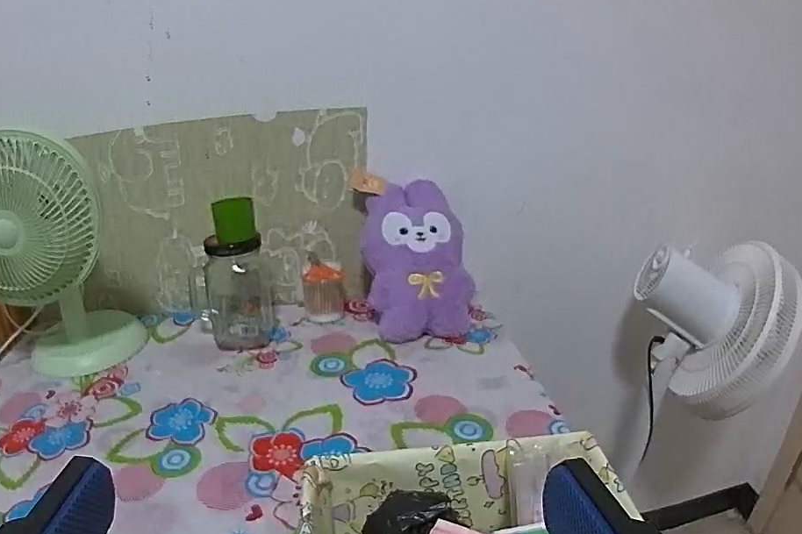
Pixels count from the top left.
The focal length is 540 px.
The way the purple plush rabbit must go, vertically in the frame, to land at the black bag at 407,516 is down.
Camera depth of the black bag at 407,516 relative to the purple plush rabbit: closer.
